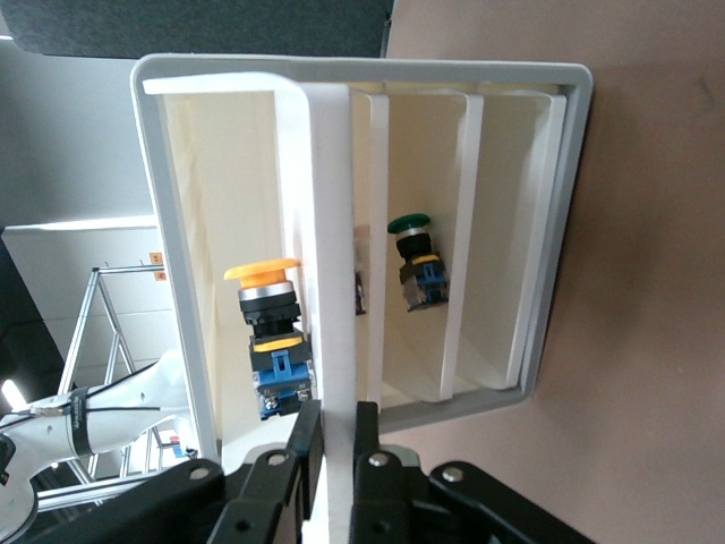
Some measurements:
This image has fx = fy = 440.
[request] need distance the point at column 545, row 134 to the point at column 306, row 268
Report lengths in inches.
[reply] Roughly 9.0 inches.
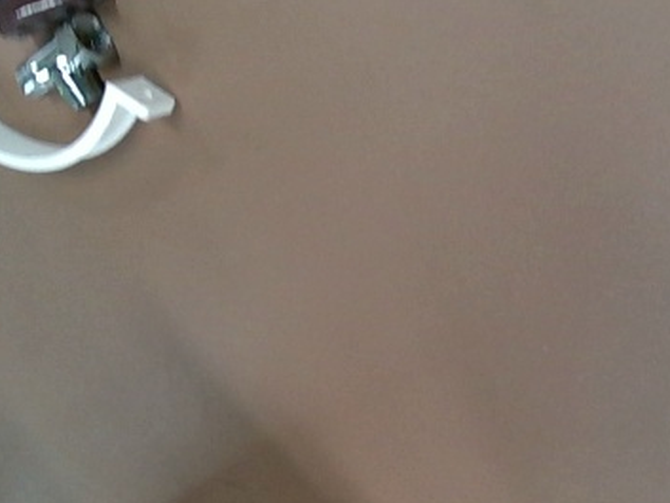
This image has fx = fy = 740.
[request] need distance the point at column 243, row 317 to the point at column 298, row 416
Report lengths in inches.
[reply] Roughly 2.9 inches.
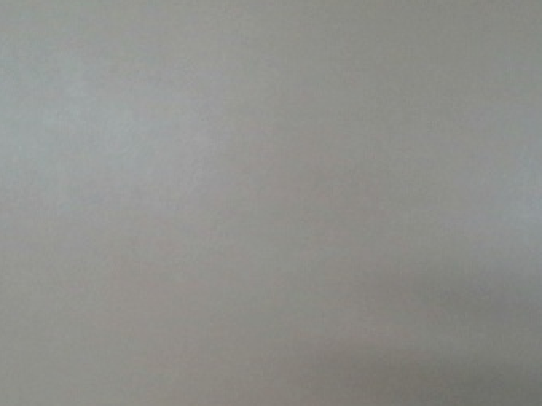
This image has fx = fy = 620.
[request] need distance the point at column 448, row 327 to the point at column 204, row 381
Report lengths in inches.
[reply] Roughly 9.4 inches.
